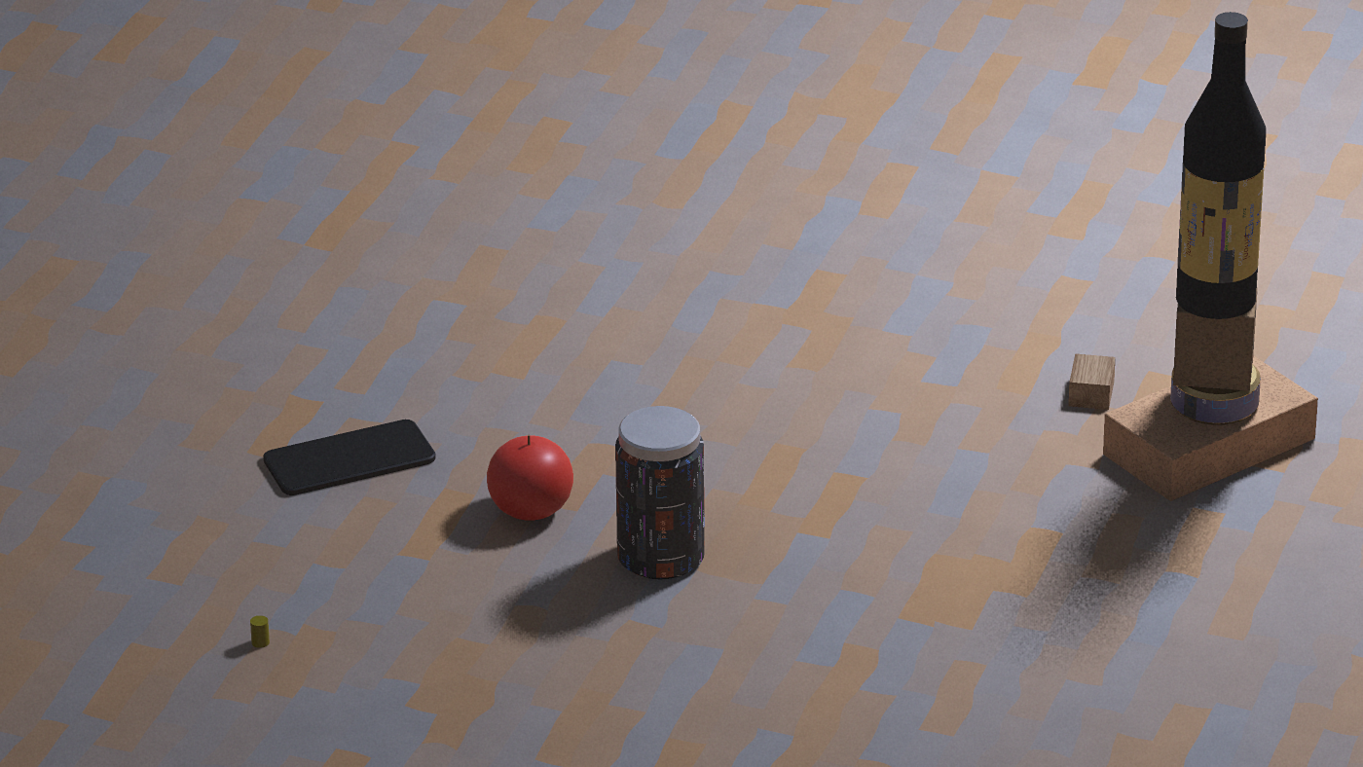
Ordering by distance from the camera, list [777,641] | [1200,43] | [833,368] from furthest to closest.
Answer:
[1200,43]
[833,368]
[777,641]

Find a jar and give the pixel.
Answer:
[660, 493]

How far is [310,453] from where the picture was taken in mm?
5007

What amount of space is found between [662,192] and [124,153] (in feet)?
1.898

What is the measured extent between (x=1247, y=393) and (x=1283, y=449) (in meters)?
0.087

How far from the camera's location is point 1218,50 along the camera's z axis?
477.6 cm

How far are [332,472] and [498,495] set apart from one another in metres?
0.186

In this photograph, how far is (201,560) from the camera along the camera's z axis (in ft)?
15.978

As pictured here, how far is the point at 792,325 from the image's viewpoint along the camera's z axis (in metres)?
5.209

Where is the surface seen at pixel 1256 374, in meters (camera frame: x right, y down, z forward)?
(0.551, -0.009, 4.973)

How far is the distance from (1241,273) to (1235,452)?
18.9 cm

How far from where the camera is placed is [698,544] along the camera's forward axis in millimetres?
4834

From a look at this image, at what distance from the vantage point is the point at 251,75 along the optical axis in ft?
18.529

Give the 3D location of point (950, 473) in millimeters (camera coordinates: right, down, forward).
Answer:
(258, 86, 4983)

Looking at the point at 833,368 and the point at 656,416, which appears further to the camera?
the point at 833,368

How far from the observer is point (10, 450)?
5.030 meters

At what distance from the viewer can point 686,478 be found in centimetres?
477.9

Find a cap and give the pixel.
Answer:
[259, 631]
